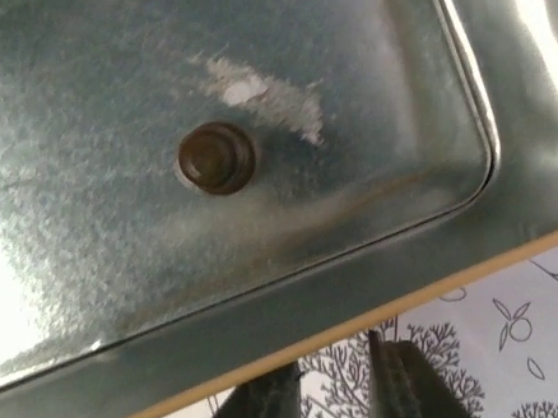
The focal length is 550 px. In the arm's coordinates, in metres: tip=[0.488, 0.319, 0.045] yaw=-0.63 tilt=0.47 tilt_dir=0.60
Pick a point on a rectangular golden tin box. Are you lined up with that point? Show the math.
Rectangular golden tin box: pixel (544, 149)
Spot straight below the gripper: (328, 332)
Error right in the picture ≈ 0.051 m
Error up in the picture ≈ 0.039 m
Picture right, in the arm's axes = (cos(yaw), sin(yaw)) = (cos(-0.63), sin(-0.63)) = (0.808, -0.589)
Picture up, in the arm's axes = (-sin(yaw), cos(yaw)) = (0.589, 0.808)
Move = error right × picture right + error up × picture up = 0.051 × (0.808, -0.589) + 0.039 × (0.589, 0.808) = (0.064, 0.001) m
New position = tip + move = (0.488, 0.319) + (0.064, 0.001) = (0.552, 0.320) m
Length of the move = √(0.064² + 0.001²) = 0.064 m
Lined up (within 0.02 m)? 0.064 ≥ 0.02, so no
